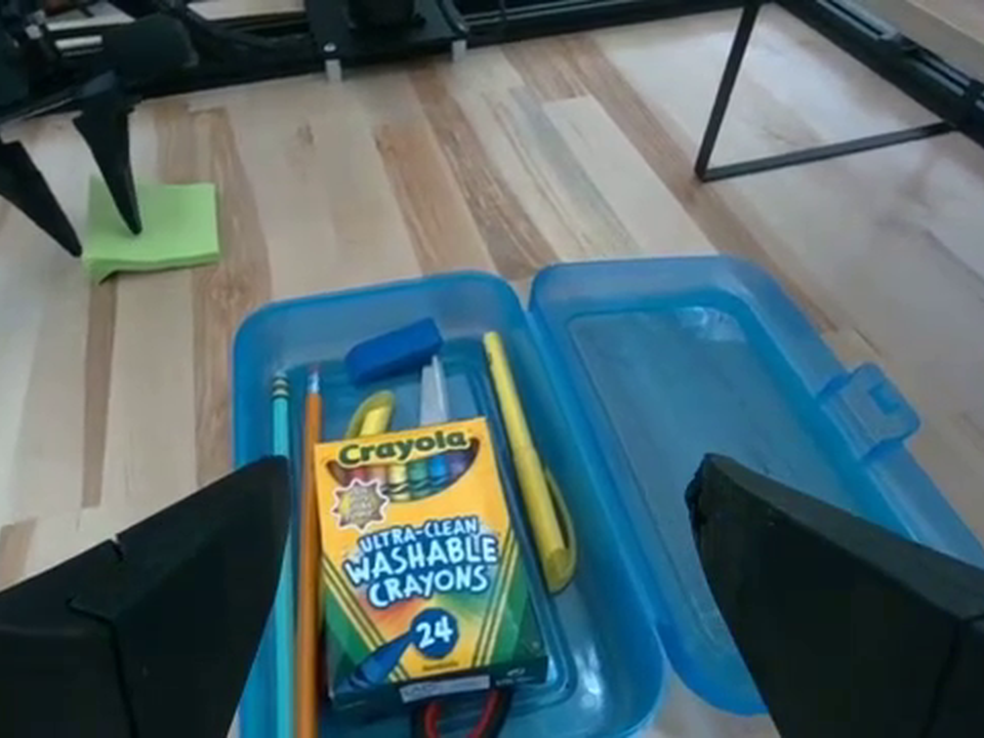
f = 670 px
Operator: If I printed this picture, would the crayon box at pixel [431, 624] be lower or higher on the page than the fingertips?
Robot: lower
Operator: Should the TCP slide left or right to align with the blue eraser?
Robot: left
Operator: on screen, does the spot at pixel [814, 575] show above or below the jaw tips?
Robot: below
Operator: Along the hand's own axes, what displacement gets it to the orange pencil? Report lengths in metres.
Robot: left by 0.059 metres, then down by 0.112 metres, then forward by 0.117 metres
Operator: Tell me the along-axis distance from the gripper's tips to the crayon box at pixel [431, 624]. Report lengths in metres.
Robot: 0.084 metres
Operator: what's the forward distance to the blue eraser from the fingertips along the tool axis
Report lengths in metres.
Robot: 0.229 metres
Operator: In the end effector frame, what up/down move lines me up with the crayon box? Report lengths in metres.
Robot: down by 0.103 metres
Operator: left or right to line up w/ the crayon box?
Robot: left
